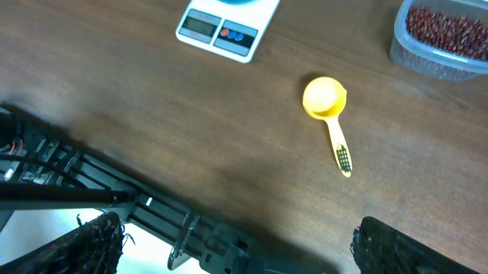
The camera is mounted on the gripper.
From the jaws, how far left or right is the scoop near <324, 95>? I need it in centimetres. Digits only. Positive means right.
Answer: 12.8
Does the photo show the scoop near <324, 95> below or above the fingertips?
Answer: above
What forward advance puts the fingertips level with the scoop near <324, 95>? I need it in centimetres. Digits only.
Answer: 31.0
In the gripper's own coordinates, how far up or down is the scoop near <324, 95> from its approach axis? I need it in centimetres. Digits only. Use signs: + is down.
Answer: 3.2
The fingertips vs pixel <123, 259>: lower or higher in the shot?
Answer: higher
